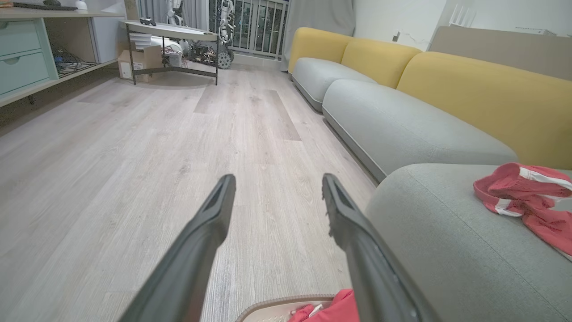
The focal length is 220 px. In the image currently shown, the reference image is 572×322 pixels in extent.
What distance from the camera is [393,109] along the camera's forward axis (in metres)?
1.131

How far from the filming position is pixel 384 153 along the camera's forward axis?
3.397 ft

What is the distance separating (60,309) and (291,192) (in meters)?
0.761

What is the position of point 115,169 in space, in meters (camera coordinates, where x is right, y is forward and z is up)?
(-0.724, 0.914, -0.066)

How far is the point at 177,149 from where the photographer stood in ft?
3.653

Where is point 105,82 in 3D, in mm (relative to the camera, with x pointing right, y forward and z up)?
(-1552, 1837, 620)

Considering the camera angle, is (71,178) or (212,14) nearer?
(71,178)

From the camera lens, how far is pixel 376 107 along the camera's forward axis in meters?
1.191

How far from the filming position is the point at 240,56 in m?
3.668

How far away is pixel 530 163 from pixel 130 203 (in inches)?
64.90

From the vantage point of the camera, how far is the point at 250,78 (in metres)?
2.797

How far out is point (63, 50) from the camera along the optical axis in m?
1.539

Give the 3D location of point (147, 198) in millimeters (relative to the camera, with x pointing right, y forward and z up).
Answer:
(-511, 802, -167)

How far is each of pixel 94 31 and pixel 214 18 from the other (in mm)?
2211

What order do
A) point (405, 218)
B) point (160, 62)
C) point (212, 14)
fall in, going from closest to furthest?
1. point (405, 218)
2. point (160, 62)
3. point (212, 14)

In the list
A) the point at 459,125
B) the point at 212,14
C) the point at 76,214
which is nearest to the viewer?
the point at 76,214

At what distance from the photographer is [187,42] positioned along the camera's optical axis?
3111 mm

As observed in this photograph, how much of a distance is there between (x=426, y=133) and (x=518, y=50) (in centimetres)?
99.9

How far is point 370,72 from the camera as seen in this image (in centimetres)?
224.0

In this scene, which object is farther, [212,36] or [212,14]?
[212,14]

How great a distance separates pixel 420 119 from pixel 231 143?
3.231 feet

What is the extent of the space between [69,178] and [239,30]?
3561mm

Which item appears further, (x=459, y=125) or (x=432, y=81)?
(x=432, y=81)
